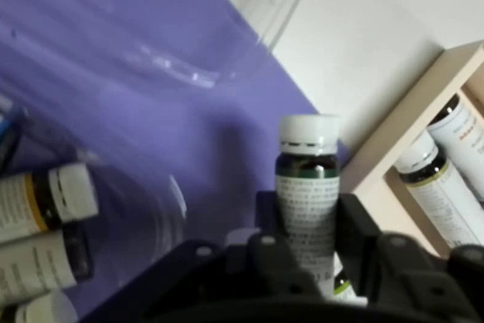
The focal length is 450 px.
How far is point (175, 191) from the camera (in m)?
0.202
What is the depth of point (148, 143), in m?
0.197
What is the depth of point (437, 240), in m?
0.243
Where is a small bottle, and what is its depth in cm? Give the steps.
Location: (430, 177)
Opposite edges: (427, 214), (466, 186)
Size in pixels = √((466 − 427)² + (214 − 186)²) = 48 px
Physical size ≈ 2.3 cm
Depth = focal length × physical size ÷ size in pixels = 450 × 2.3 ÷ 48 = 21.6 cm
